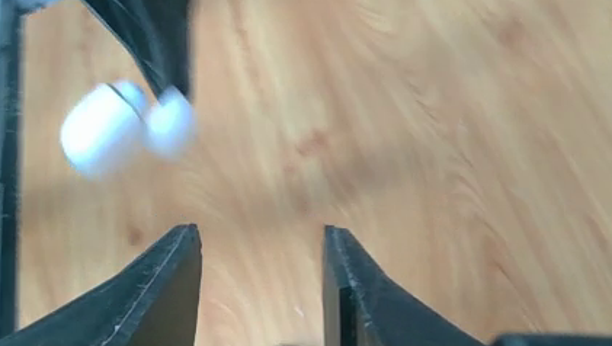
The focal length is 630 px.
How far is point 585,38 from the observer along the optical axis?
48.9cm

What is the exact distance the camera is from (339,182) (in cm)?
48.9

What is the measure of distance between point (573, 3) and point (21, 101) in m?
0.54

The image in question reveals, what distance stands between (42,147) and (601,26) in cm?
50.8

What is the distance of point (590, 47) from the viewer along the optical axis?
1.588ft

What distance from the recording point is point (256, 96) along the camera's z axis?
21.87 inches

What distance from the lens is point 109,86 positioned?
24.7cm

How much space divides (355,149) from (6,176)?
1.156 ft

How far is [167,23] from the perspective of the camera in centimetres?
23.8

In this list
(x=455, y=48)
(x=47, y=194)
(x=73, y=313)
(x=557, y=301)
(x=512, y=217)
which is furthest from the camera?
(x=47, y=194)

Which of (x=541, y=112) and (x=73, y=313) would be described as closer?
(x=73, y=313)

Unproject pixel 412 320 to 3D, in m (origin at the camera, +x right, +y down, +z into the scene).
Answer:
(0.015, 0.021, 0.088)

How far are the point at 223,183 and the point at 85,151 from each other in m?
0.28

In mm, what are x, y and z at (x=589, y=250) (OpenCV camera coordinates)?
(184, 50, 412)

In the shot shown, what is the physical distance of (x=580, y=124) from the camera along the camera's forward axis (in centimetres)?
45.6

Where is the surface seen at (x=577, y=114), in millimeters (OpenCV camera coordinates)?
(197, -43, 461)

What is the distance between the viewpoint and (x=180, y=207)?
1.711 ft

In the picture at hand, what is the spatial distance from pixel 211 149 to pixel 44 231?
0.557ft

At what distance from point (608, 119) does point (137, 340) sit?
17.41 inches

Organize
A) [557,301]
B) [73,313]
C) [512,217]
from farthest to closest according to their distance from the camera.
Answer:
[512,217] → [557,301] → [73,313]

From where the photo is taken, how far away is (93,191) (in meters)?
0.56

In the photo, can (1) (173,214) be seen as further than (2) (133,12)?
Yes

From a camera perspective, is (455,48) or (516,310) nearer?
(516,310)
